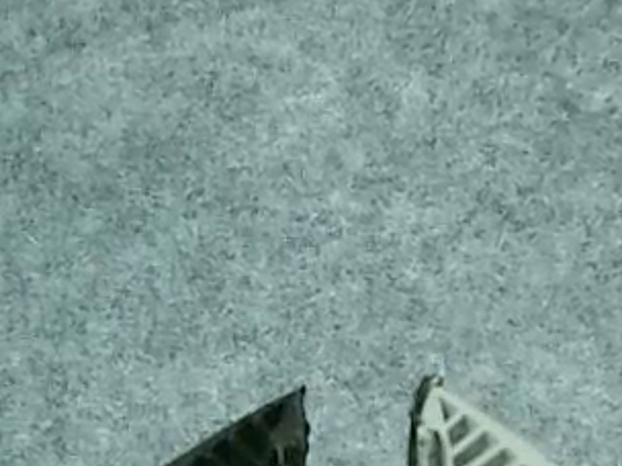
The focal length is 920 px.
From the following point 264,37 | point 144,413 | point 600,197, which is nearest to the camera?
point 600,197

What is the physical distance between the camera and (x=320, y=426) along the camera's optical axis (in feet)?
0.71

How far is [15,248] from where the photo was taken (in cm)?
23.8

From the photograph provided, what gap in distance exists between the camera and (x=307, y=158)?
210mm

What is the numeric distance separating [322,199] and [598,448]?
0.266 ft

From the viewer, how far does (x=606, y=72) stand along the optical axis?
187 mm

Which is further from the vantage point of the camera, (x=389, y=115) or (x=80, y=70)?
(x=80, y=70)

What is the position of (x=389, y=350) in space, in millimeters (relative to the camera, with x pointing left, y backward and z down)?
(-18, -208, 27)

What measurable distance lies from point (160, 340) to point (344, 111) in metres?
0.07

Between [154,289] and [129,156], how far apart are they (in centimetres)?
3.3

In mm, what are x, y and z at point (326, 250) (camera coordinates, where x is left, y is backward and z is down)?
(-4, -210, 4)

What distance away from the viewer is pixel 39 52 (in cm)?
22.9

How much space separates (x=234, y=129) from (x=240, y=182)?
0.01 metres

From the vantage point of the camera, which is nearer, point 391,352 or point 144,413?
point 391,352

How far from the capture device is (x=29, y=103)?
232 mm

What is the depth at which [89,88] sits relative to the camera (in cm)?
22.6

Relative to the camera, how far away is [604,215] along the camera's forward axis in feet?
0.62

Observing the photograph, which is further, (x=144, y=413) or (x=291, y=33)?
(x=144, y=413)

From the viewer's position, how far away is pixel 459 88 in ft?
0.65

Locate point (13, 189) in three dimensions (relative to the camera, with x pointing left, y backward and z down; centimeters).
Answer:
(7.5, -23.6, -1.1)

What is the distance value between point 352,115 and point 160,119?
0.05 meters

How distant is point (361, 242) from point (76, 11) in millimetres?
88

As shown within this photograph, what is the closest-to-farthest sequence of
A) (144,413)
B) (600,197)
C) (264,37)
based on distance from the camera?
1. (600,197)
2. (264,37)
3. (144,413)
